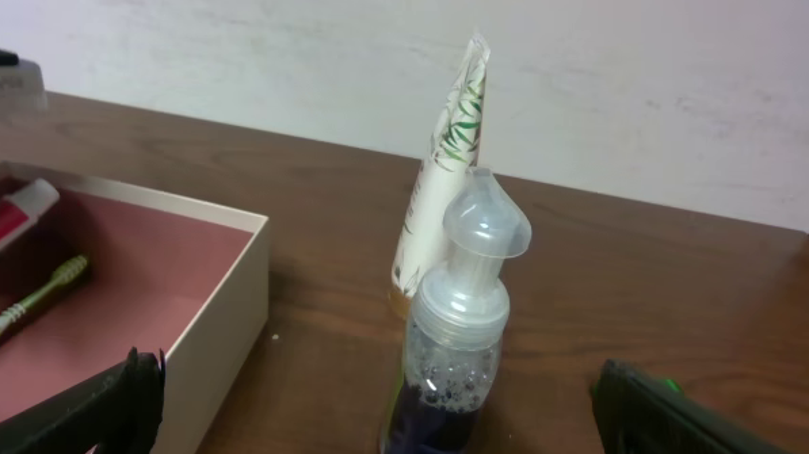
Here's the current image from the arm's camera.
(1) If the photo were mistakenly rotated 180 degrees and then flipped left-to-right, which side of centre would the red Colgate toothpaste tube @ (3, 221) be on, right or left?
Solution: Left.
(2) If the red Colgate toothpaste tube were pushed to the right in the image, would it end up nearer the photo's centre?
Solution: Yes.
